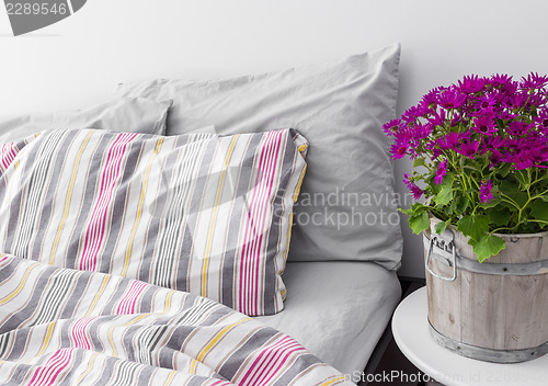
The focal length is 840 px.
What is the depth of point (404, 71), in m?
1.941
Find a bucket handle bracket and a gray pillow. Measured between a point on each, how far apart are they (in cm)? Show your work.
Bucket handle bracket: pixel (443, 253), depth ≈ 150.6 cm
Gray pillow: pixel (331, 135), depth ≈ 186.5 cm
Difference across the image ≈ 29.7 cm
Depth difference = 186.5 − 150.6 = 35.9 cm
Distance = √(difference across the image² + depth difference²) = √(29.7² + 35.9²) = 46.6 cm
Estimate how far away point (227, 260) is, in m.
1.741
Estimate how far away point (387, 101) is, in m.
1.896
